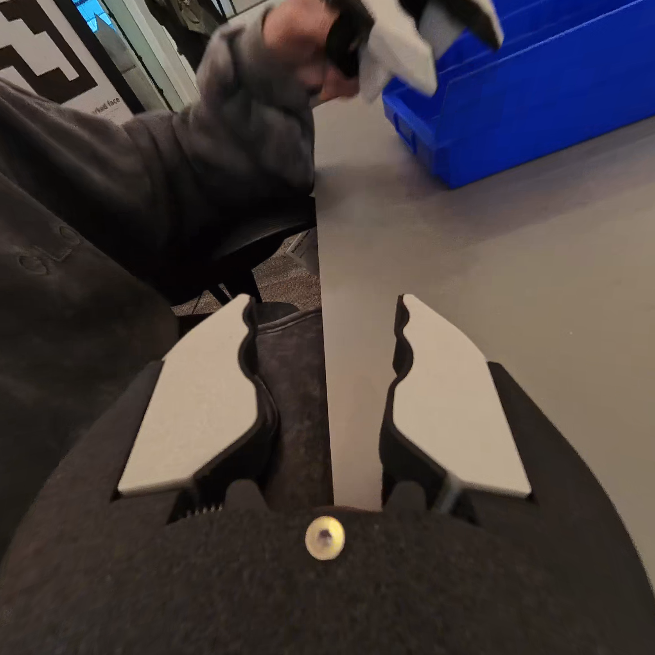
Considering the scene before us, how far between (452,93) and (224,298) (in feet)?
1.454

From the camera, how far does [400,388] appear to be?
0.269ft

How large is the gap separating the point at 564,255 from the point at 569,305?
50 mm

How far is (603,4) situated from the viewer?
0.368 metres

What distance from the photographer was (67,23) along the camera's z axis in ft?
1.566

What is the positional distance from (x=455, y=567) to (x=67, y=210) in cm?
39.2

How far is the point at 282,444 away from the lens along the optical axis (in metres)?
0.274

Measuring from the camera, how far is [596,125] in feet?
0.958

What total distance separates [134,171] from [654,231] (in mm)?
466

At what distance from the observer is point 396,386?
0.272 feet

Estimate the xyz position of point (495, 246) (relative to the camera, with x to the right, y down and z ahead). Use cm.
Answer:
(14.3, -6.9, 26.5)

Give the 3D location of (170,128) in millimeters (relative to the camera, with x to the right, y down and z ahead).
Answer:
(-179, -227, 356)

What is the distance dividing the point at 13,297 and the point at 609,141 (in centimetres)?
51.1

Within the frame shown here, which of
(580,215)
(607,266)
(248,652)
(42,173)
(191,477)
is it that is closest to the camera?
(248,652)

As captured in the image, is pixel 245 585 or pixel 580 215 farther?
pixel 580 215

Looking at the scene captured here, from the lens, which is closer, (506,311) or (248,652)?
(248,652)

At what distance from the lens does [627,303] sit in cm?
19.9

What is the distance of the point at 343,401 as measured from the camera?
0.224 metres

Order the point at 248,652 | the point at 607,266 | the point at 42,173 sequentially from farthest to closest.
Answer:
the point at 42,173, the point at 607,266, the point at 248,652

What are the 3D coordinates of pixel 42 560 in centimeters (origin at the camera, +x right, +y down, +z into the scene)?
(-4.5, 3.7, 5.1)

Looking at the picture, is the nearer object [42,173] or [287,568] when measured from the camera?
[287,568]

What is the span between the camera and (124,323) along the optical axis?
286 mm

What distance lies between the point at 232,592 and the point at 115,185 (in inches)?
15.39
